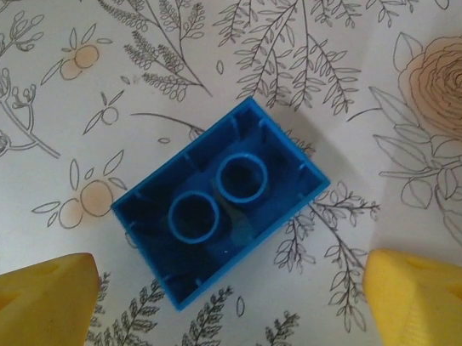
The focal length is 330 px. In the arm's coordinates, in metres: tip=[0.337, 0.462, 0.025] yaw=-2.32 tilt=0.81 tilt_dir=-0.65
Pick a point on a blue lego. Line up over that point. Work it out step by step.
Blue lego: pixel (220, 210)
Spot straight below the gripper: (233, 268)
Offset right in the image ~ -0.002 m
Offset up in the image ~ 0.014 m
Image right, in the arm's axes = (cos(yaw), sin(yaw)) = (cos(-2.32), sin(-2.32)) = (-0.681, -0.732)
Image up, in the arm's axes = (-sin(yaw), cos(yaw)) = (0.732, -0.681)
Move = offset right * image right + offset up * image up = -0.002 * (-0.681, -0.732) + 0.014 * (0.732, -0.681) = (0.012, -0.008) m
New position = tip + move = (0.337, 0.462) + (0.012, -0.008) = (0.349, 0.454) m
Length of the move = sqrt(0.012**2 + (-0.008)**2) = 0.014 m
Lined up already (within 0.02 m)? 0.014 < 0.02, so yes
